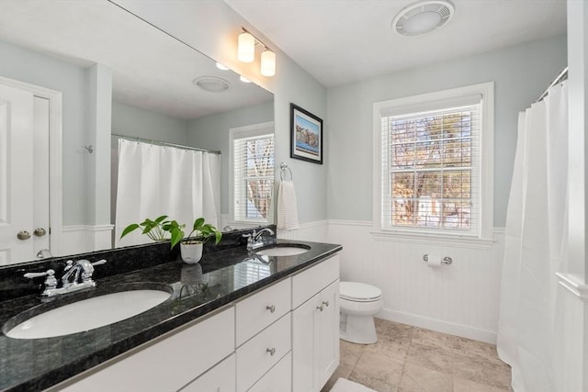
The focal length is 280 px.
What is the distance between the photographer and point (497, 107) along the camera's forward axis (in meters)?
2.23

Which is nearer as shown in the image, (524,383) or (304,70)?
(524,383)

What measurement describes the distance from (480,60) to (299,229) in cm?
209

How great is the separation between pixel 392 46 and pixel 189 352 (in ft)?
8.00

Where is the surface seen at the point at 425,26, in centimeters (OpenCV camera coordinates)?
(93, -119, 194)

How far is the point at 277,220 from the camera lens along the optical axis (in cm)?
221

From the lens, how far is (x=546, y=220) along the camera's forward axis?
1620 millimetres

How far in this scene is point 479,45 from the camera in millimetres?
2189

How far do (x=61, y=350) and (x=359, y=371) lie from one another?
188 cm

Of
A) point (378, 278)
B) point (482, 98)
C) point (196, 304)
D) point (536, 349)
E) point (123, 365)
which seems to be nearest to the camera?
point (123, 365)

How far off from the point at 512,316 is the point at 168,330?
2.37 metres

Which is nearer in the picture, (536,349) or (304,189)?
(536,349)

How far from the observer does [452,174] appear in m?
2.45

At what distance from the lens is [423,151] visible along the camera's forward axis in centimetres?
257

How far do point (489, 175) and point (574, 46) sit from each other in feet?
4.38

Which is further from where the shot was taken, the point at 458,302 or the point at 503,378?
the point at 458,302

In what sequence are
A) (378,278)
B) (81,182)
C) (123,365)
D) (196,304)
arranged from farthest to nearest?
(378,278) > (81,182) > (196,304) > (123,365)

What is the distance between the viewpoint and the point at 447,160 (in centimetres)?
246

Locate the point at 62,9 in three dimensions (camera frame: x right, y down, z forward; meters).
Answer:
(-0.85, -0.69, 1.01)

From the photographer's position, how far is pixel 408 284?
8.55 feet

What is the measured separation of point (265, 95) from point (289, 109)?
352 millimetres

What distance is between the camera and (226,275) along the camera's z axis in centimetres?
115

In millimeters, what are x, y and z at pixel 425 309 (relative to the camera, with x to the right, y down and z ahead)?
(1211, 1047, 2535)
